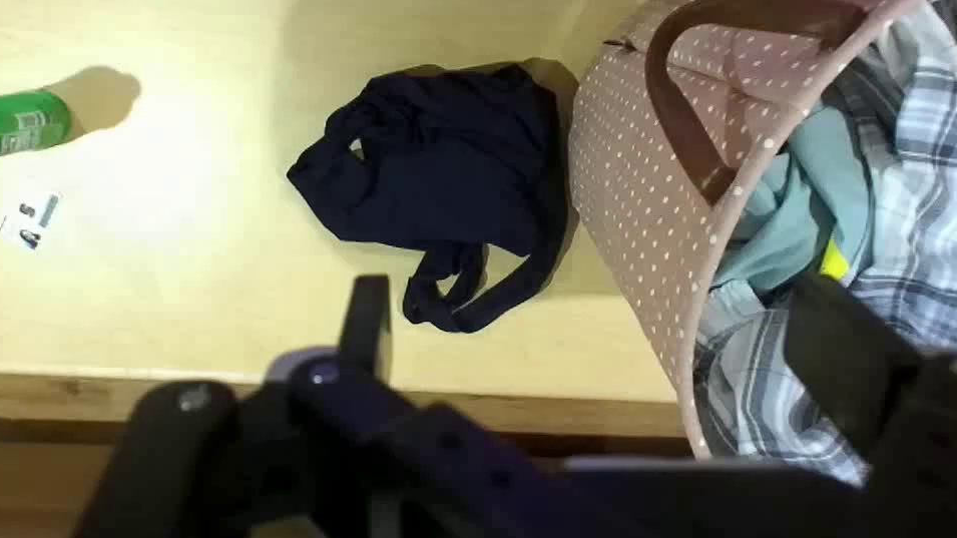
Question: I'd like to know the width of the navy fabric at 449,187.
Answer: 29.6 cm

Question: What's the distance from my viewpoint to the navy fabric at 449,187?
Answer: 78.2 cm

